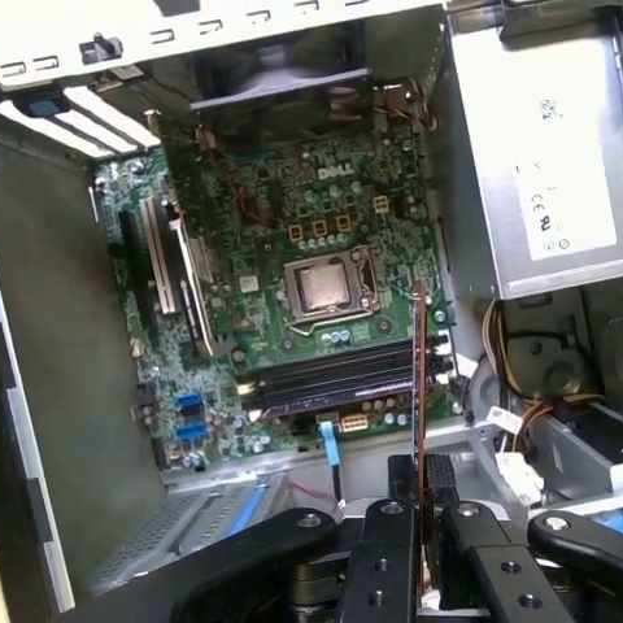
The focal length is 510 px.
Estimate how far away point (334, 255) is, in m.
0.39
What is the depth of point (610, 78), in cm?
24.3
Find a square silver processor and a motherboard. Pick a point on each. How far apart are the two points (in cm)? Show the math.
Square silver processor: pixel (331, 286), depth ≈ 38.8 cm
Motherboard: pixel (268, 266), depth ≈ 39.2 cm
Difference across the image ≈ 5.1 cm
Depth difference = 39.2 − 38.8 = 0.4 cm
Total distance = √(difference across the image² + depth difference²) = √(5.1² + 0.4²) = 5.1 cm
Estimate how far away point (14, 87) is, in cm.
24.2
